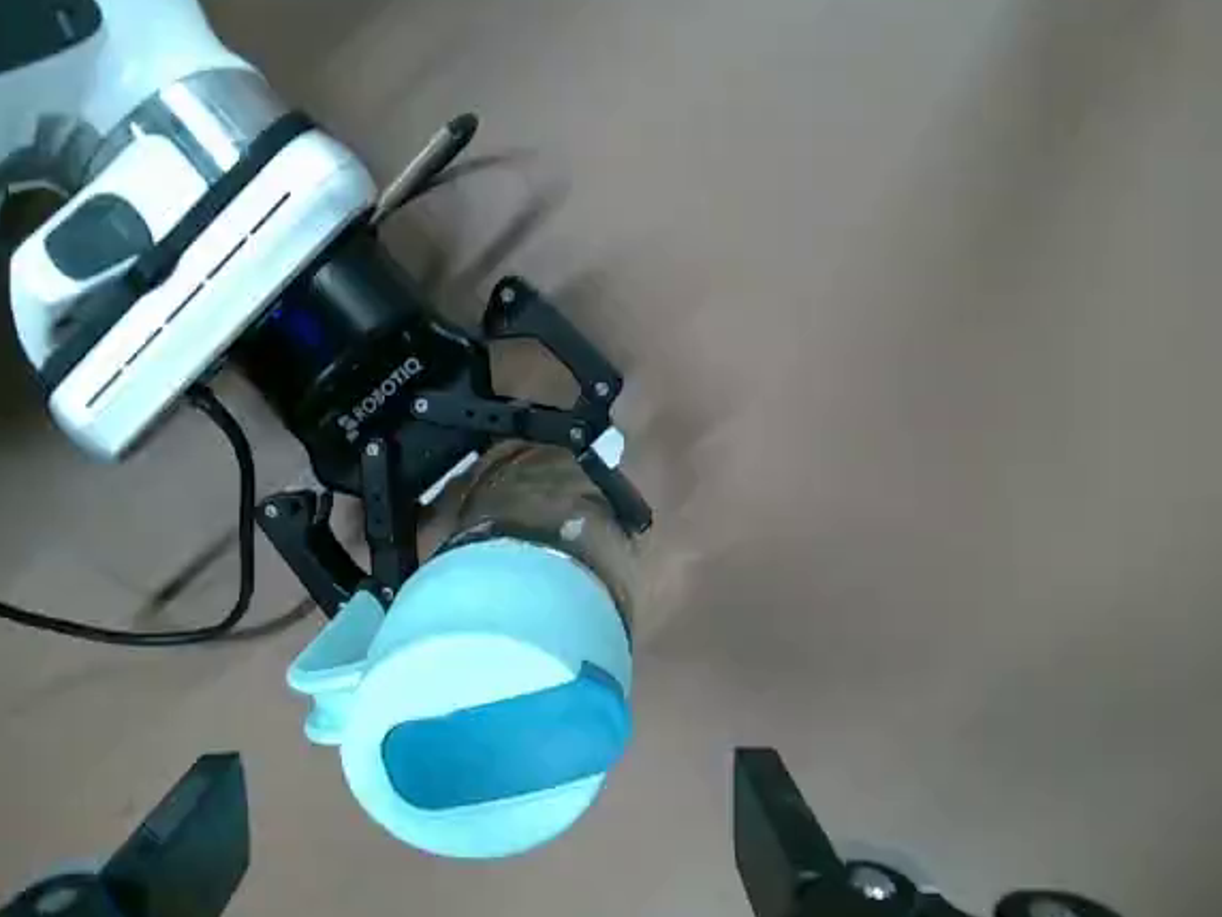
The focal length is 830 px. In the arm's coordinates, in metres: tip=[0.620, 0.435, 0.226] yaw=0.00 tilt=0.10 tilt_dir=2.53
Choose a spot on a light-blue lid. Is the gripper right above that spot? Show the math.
Light-blue lid: pixel (486, 700)
Spot straight below the gripper: (509, 717)
Gap right in the image ≈ -0.005 m
Gap up in the image ≈ 0.004 m
Image right, in the arm's axes = (cos(yaw), sin(yaw)) = (cos(0.00), sin(0.00)) = (1.000, 0.000)
Image up, in the arm's axes = (-sin(yaw), cos(yaw)) = (0.000, 1.000)
Move = gap right × image right + gap up × image up = -0.005 × (1.000, 0.000) + 0.004 × (0.000, 1.000) = (-0.005, 0.004) m
New position = tip + move = (0.620, 0.435) + (-0.005, 0.004) = (0.615, 0.439) m
Length of the move = √((-0.005)² + 0.004²) = 0.006 m
Lined up (within 0.02 m)? 0.006 < 0.02, so yes
